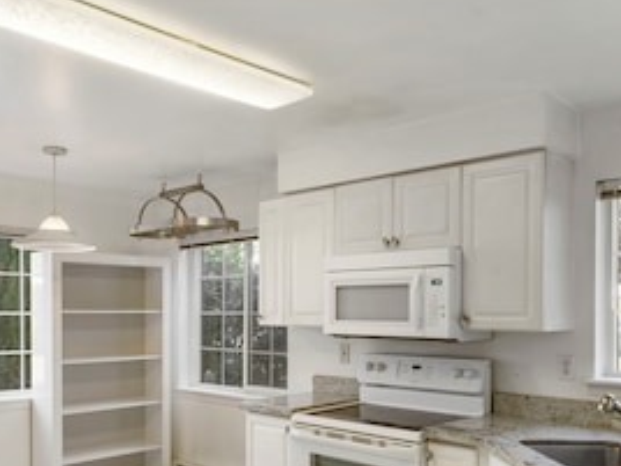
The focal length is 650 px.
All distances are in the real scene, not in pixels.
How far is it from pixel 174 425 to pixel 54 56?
10.7 ft

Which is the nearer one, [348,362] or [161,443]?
[348,362]

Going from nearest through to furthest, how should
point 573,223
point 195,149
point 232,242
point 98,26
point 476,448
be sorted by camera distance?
point 98,26, point 476,448, point 573,223, point 195,149, point 232,242

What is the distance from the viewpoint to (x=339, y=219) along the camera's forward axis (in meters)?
3.55

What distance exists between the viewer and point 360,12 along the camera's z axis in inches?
85.3

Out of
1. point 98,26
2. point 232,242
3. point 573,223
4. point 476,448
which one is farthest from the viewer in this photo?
point 232,242

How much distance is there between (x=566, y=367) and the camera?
3.05m

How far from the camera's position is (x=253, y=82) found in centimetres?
262

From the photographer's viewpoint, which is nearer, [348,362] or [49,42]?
[49,42]

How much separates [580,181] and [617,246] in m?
0.35

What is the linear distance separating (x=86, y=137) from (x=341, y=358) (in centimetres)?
193

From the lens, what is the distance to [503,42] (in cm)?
241

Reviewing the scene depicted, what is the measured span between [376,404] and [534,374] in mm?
873

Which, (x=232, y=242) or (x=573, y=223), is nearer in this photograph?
(x=573, y=223)

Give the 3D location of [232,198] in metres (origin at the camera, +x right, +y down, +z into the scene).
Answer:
(-0.56, -0.22, 4.65)

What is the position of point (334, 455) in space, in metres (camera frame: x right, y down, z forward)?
(0.12, 1.10, 3.06)

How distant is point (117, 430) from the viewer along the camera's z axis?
486 centimetres

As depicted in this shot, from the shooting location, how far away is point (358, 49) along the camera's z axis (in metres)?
2.44

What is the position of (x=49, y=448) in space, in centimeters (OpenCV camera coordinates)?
(-177, 146, 413)

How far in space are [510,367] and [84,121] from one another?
7.98 ft

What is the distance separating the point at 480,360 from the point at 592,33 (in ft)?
5.22

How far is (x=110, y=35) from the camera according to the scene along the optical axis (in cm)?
219

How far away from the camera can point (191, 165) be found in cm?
422
